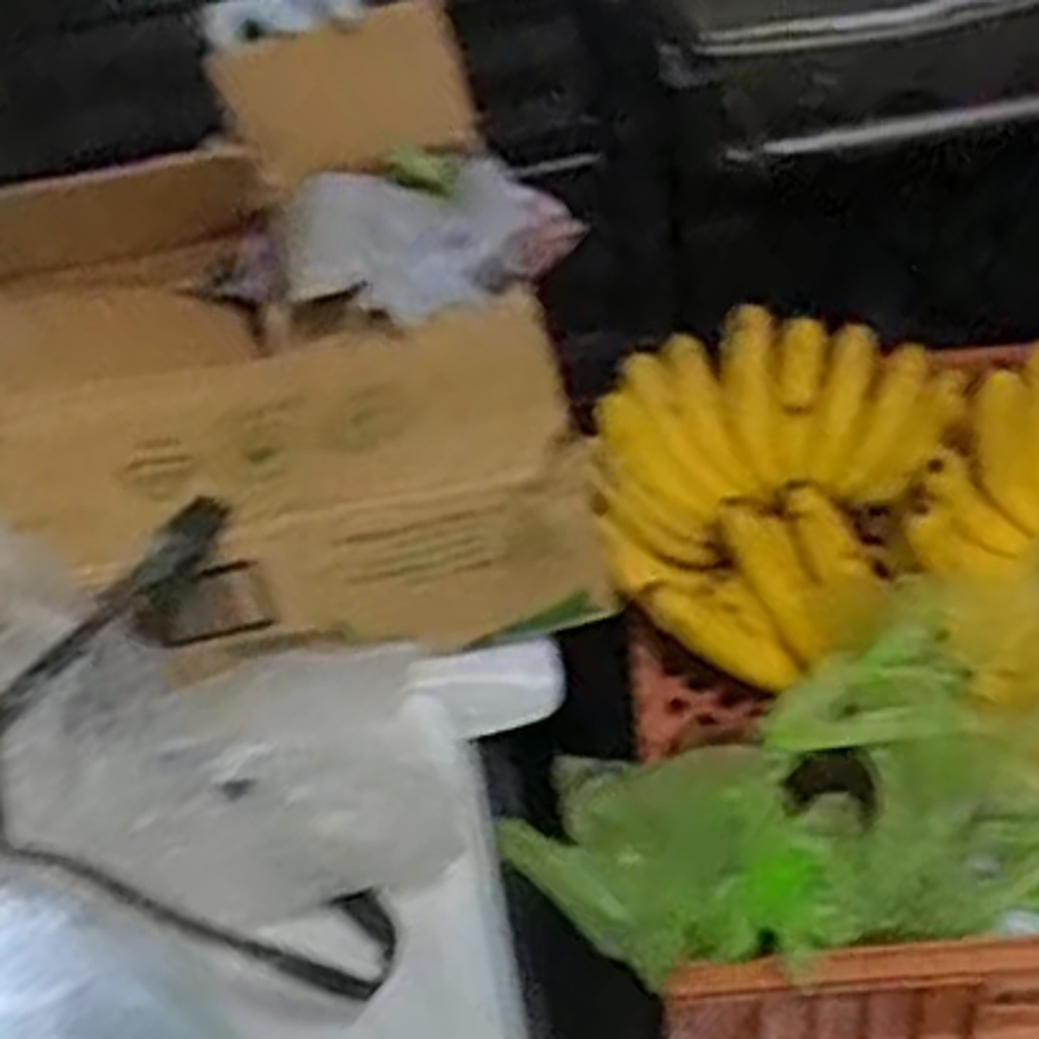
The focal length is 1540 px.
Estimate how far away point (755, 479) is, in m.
1.058
